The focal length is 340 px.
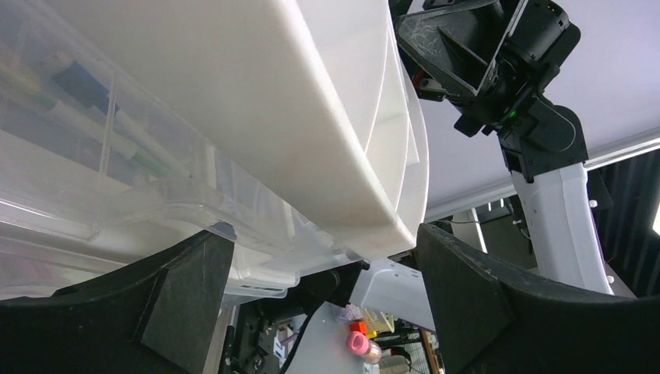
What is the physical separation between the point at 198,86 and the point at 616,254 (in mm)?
4414

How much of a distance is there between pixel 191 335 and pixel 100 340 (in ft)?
0.145

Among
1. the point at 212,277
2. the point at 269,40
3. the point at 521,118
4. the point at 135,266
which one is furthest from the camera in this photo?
the point at 521,118

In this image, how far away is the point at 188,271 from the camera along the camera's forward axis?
102mm

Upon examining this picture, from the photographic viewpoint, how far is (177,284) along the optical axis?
9.5 cm

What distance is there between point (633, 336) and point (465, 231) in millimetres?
1046

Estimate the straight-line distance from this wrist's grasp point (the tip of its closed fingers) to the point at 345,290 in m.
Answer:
0.265

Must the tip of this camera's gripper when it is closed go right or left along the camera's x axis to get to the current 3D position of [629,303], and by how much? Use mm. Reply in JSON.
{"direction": "right", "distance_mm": 43}

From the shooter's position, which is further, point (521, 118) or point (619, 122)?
point (619, 122)

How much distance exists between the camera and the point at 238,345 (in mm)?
369

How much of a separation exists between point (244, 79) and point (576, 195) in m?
0.380

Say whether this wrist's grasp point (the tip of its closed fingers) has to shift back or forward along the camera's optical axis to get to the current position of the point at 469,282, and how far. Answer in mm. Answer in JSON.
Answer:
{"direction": "back", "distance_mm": 55}

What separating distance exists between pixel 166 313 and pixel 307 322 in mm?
355

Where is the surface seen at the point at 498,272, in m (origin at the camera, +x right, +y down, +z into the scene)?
(0.044, 0.022, 0.088)

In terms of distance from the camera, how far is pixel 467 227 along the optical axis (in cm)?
100.8

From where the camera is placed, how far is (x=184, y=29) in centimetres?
6.3

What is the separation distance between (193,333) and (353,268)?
29.6cm

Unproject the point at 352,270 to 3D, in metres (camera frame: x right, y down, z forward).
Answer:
(0.027, 0.096, 0.390)

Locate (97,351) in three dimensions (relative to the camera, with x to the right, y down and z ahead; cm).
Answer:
(-4.4, 3.1, 6.3)

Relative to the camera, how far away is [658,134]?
678 mm

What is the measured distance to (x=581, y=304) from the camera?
54mm

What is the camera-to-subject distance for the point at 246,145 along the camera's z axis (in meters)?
0.088

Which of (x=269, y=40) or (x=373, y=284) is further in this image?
(x=373, y=284)

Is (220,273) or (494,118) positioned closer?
(220,273)

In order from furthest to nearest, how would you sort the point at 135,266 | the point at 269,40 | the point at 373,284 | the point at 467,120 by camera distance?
the point at 373,284 > the point at 467,120 > the point at 135,266 > the point at 269,40

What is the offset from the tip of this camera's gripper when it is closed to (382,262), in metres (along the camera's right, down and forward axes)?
(0.067, 0.072, 0.260)

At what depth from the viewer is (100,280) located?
0.082 m
